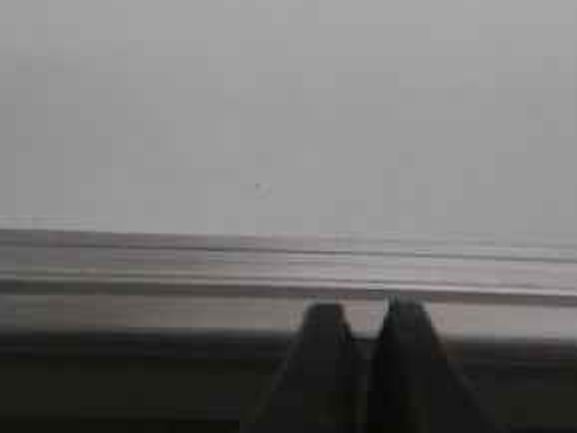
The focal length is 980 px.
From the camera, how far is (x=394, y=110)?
0.19 m

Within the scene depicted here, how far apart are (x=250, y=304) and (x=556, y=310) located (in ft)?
0.18

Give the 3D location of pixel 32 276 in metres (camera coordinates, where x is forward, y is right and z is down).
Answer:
(0.186, -0.046, 0.010)

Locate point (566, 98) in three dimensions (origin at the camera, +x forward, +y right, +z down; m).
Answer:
(0.188, 0.054, -0.023)

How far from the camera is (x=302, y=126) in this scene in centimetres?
19.0

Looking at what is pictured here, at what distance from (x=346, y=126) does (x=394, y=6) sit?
26 millimetres

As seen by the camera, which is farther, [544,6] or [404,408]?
[544,6]

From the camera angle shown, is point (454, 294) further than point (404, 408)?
Yes

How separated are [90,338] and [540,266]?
0.08m

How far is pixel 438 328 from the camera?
0.18 metres

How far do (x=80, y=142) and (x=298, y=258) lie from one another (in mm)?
47

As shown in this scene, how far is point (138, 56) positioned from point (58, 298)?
47 mm

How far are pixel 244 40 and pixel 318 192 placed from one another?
33 mm

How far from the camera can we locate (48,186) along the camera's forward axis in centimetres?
19.2

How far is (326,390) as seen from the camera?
0.309ft

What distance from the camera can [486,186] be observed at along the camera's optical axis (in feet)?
0.62

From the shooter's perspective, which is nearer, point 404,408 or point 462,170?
point 404,408

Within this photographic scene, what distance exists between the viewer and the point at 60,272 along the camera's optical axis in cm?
18.7

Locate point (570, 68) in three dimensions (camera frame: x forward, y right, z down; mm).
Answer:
(188, 55, -29)

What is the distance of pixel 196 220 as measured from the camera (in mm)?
190

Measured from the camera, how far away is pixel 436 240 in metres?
0.19
